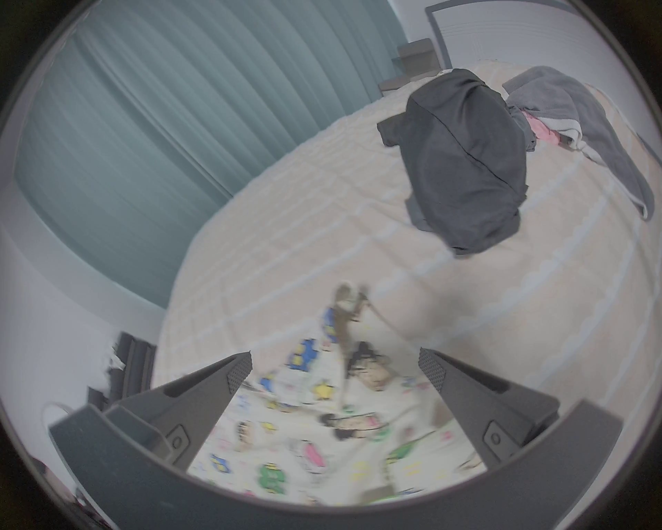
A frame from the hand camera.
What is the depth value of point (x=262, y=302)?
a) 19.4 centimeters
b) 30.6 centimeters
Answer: b)
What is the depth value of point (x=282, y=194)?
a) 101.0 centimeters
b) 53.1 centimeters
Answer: b)
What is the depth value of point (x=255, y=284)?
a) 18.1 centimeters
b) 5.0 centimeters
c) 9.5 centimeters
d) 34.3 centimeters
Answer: d)
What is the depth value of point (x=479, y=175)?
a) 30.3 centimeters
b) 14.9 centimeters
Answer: b)
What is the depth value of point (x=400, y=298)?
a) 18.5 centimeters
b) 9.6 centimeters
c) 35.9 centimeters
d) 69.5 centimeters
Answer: a)
